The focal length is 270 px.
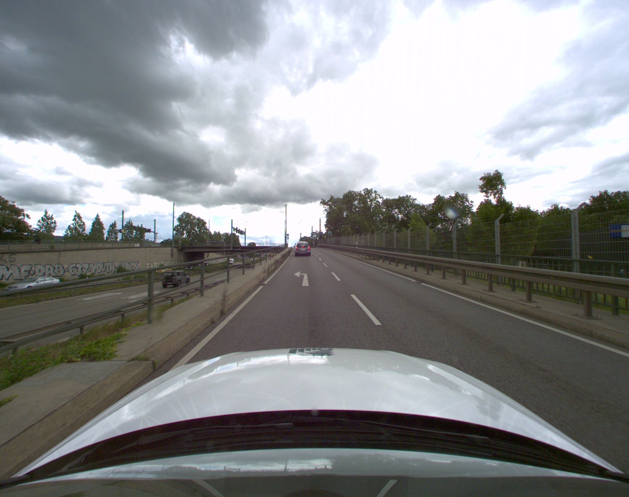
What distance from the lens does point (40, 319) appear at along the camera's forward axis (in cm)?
1307

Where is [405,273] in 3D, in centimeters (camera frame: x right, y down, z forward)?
(425, 117, 1284)

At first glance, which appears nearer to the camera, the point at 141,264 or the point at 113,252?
the point at 113,252

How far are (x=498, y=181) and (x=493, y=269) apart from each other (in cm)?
524

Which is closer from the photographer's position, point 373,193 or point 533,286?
point 533,286

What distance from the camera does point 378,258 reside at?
785 inches

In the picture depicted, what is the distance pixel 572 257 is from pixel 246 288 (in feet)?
28.3

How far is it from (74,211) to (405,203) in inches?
3175

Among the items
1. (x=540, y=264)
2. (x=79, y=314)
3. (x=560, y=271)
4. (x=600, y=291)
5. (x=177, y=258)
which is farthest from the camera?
(x=177, y=258)

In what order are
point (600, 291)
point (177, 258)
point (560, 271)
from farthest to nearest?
point (177, 258)
point (560, 271)
point (600, 291)

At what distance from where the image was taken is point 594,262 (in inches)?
224

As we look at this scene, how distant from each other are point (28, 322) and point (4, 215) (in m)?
41.1

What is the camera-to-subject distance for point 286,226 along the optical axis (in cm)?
7474

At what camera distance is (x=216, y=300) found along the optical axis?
22.6ft

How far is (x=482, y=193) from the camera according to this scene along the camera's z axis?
11.6 m

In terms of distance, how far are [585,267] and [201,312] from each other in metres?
8.50

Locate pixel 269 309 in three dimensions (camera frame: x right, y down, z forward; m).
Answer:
(-1.12, 1.49, 6.68)

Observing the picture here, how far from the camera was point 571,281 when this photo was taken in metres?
5.48

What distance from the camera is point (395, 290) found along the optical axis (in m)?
8.82

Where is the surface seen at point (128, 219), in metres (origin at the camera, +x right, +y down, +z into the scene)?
(-49.72, -7.55, 70.99)

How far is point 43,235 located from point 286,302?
69.7 meters

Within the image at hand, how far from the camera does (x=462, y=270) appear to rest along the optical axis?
364 inches

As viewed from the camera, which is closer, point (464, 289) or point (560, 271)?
point (560, 271)
